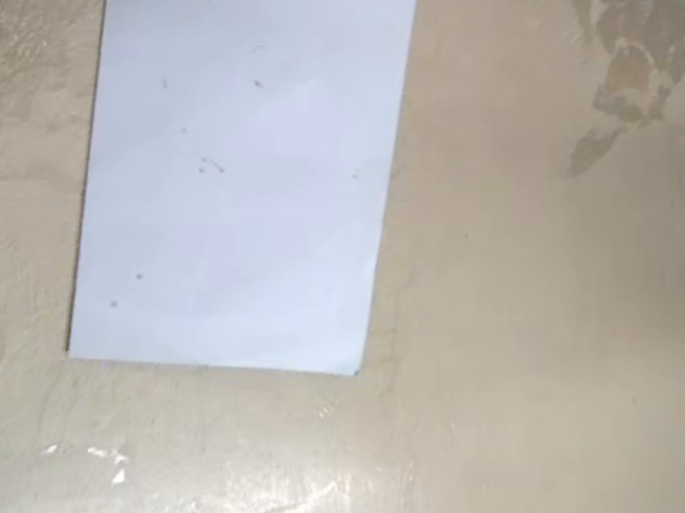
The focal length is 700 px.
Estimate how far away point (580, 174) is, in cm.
29.5
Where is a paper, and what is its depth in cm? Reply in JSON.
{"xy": [260, 7], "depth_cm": 19.8}
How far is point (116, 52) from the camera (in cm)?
19.1
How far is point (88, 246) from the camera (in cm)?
19.3
